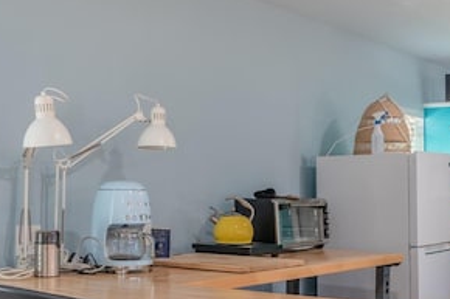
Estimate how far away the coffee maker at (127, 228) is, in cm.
285.0
